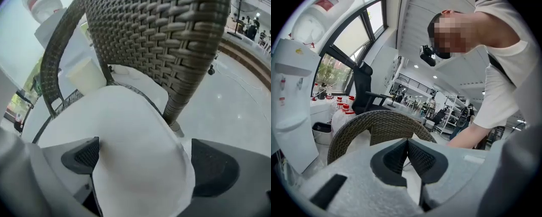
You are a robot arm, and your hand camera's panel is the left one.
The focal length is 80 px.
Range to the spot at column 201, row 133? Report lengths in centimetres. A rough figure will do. Somewhere near 39 centimetres.
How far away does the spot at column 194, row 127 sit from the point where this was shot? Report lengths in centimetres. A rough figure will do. Around 42 centimetres.
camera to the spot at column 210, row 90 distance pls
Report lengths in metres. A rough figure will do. The spot at column 210, row 90 sits about 0.48 metres away.
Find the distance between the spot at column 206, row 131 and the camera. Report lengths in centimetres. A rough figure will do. It's 38 centimetres away.
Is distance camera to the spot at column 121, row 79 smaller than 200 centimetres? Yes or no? yes
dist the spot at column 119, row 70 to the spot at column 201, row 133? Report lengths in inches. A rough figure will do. Around 37 inches.
